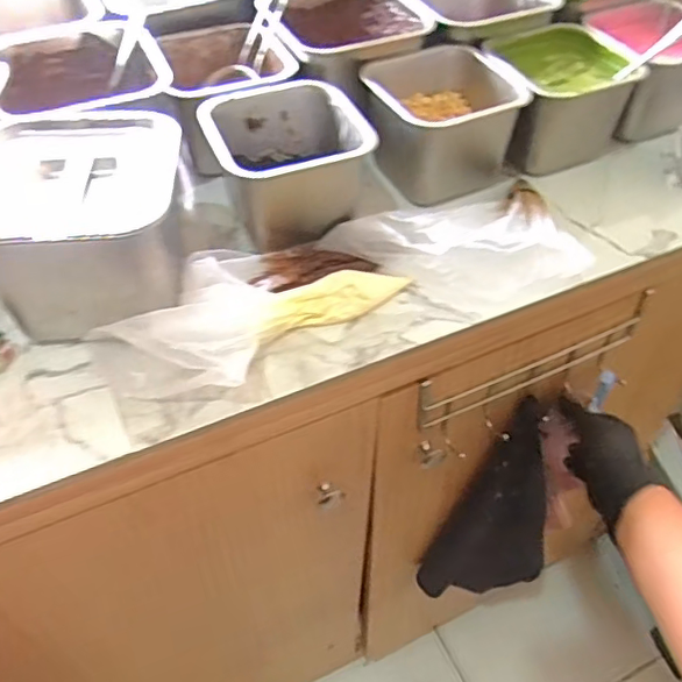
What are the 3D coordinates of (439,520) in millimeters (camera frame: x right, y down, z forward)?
(113, 206, 743)

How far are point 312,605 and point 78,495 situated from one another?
0.449 m

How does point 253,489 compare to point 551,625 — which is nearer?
point 253,489

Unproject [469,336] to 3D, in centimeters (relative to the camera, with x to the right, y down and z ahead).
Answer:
(10.1, -0.3, 51.0)

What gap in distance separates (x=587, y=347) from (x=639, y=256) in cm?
10.5

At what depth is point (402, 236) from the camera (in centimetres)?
49.5

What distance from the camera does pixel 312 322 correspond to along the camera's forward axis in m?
0.485

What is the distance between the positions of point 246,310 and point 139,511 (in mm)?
167

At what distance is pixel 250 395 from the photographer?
44.9 centimetres

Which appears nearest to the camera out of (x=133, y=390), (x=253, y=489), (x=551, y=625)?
(x=133, y=390)

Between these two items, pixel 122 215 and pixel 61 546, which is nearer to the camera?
pixel 122 215

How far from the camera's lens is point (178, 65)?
585 mm

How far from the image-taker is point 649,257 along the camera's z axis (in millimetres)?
537

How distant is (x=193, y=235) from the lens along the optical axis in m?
0.563

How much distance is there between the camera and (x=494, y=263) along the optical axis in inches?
19.93

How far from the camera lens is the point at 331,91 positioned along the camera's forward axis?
536mm

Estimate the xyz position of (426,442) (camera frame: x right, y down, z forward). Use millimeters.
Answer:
(79, 94, 596)

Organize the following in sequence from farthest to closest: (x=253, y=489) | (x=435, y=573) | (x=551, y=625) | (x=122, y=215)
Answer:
1. (x=551, y=625)
2. (x=435, y=573)
3. (x=253, y=489)
4. (x=122, y=215)

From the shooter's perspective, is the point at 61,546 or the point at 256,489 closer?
the point at 61,546

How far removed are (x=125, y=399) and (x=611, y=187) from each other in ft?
1.609

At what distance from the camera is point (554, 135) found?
586 mm

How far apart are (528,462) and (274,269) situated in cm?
34.2

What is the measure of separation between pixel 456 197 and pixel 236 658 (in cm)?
58.2
